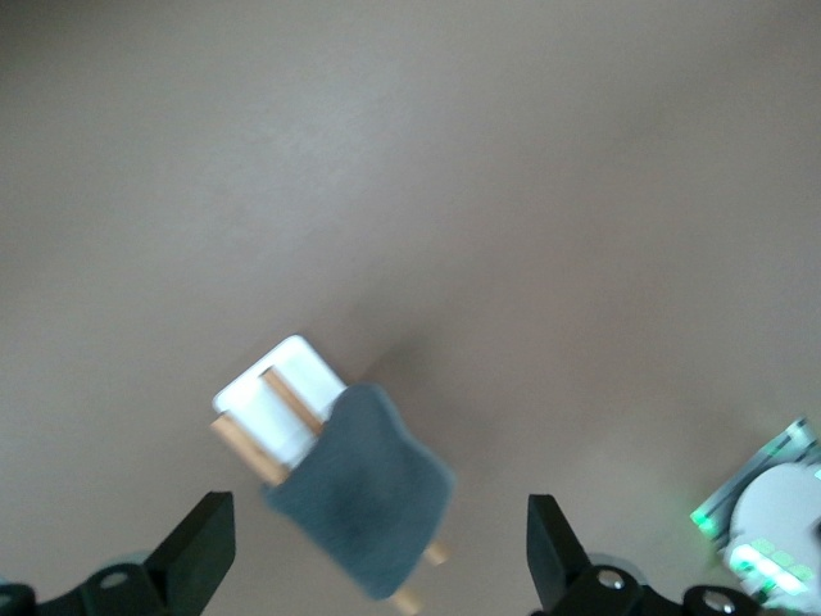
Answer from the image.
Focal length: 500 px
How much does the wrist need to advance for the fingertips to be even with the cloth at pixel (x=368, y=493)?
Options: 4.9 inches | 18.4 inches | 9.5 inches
9.5 inches
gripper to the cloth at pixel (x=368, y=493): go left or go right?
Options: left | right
left
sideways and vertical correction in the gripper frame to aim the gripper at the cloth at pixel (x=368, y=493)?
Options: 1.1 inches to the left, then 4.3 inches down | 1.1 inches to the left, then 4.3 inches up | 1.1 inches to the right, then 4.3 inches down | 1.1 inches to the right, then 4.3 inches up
1.1 inches to the left, then 4.3 inches down
